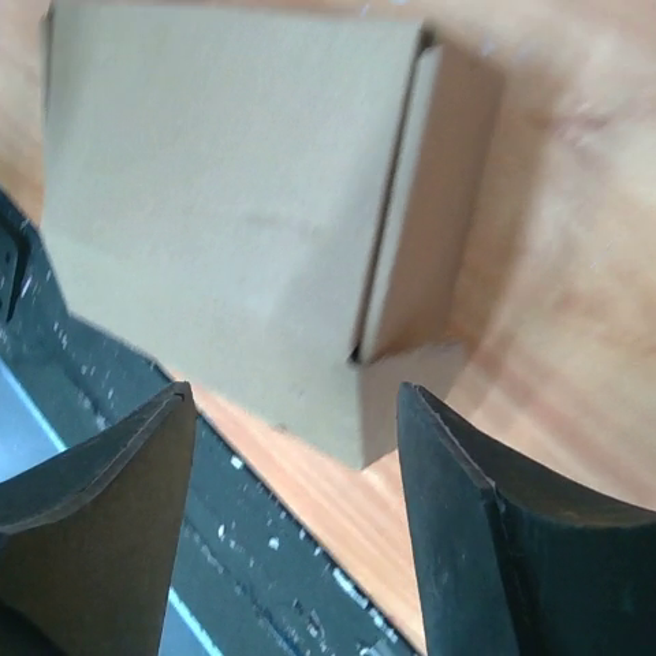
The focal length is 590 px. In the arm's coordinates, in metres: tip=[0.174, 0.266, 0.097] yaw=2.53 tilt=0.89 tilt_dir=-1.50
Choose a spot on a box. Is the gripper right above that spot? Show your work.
Box: at (265, 137)
Where the gripper would land: (340, 366)
Gap right in the image: about -0.028 m
Gap up in the image: about 0.067 m
Image right, in the arm's axes = (cos(yaw), sin(yaw)) = (cos(2.53), sin(2.53)) = (-0.819, 0.574)
Image up, in the arm's axes = (-sin(yaw), cos(yaw)) = (-0.574, -0.819)
Move = gap right * image right + gap up * image up = -0.028 * (-0.819, 0.574) + 0.067 * (-0.574, -0.819) = (-0.016, -0.071) m
Target = tip + move = (0.174, 0.266) + (-0.016, -0.071) = (0.158, 0.195) m
Length of the move = sqrt((-0.016)^2 + (-0.071)^2) = 0.073 m
Lined up (within 0.02 m)? 0.073 >= 0.02, so no
